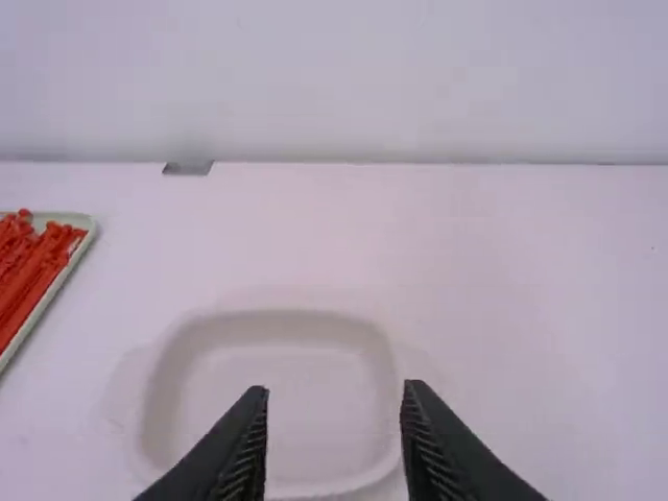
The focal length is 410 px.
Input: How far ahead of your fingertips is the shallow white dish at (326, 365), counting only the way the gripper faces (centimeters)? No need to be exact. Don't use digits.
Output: Twenty centimetres
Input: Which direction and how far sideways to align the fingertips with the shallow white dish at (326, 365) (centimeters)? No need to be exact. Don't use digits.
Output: Left one centimetre
